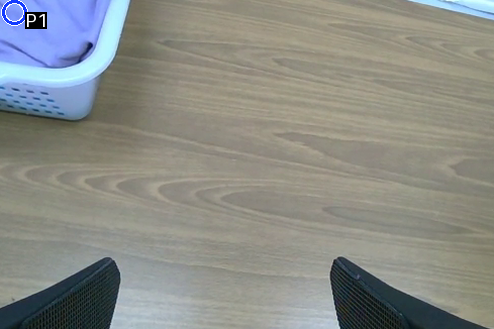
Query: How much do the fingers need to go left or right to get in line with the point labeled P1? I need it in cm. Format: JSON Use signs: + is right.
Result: {"right_cm": -17.9}
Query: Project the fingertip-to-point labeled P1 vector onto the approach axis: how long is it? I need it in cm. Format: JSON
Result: {"answer_cm": 25.5}
